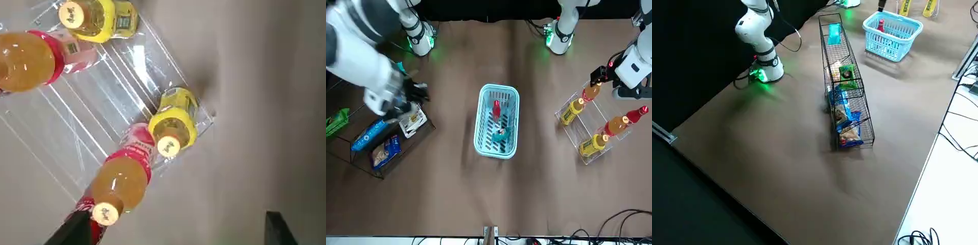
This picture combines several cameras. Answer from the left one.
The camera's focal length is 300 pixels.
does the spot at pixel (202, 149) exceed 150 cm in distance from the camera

No

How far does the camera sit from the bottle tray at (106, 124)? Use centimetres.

Roughly 60.9 cm

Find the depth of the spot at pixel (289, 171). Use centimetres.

Roughly 59.4 cm

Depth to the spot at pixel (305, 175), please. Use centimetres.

Roughly 59.1 cm

